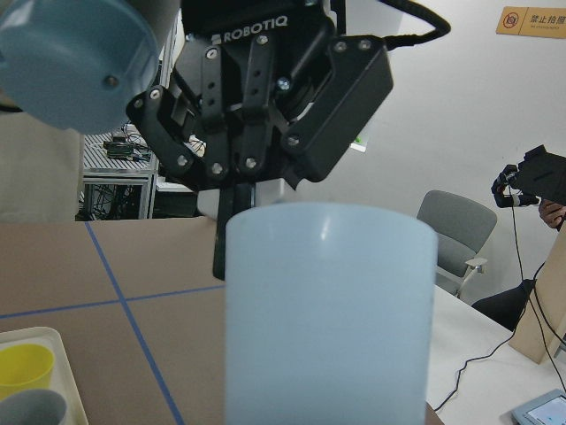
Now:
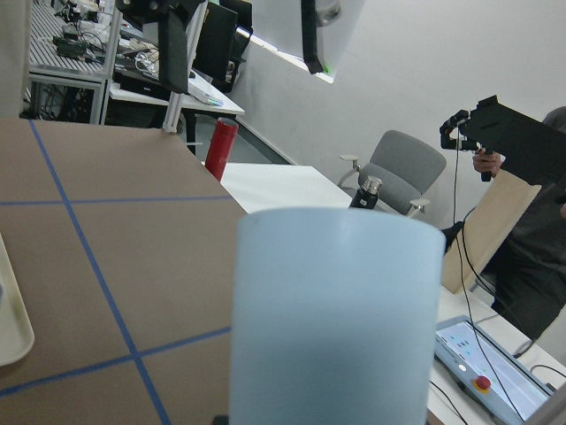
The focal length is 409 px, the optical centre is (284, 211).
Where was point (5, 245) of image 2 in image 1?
[65, 352]
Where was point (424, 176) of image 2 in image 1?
[475, 234]
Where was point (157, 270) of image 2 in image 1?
[216, 366]
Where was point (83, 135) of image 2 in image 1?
[134, 230]
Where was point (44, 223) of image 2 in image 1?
[102, 325]
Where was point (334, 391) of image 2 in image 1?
out of view
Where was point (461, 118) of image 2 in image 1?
[509, 172]
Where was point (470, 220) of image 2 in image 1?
[542, 277]
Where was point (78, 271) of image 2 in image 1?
[137, 374]
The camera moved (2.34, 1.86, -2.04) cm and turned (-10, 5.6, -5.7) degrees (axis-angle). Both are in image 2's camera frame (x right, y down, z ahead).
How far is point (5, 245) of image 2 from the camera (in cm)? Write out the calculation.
Same point in image 1: (65, 352)
Lens distortion: small
With the camera's turn undone = (65, 352) rotated by (10, -5.6, 5.7) degrees = (11, 258)
Parallax in y = 258 - 245 = 13 px
Pixels from centre = 258 - 211 = 47 px
Depth = (focal length * move down - pixels from centre * move ahead) / parallax = (409 * 1.86 - 47 * (-2.04)) / 13 = (760.74 - (-95.88)) / 13 = 856.62 / 13 = 65.9 cm
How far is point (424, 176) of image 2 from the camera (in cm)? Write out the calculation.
Same point in image 1: (475, 234)
Lens distortion: small
With the camera's turn undone = (475, 234) rotated by (10, -5.6, 5.7) degrees = (429, 179)
Parallax in x = 429 - 424 = 5 px, too small to triangulate
Depth ~ 243.8 cm
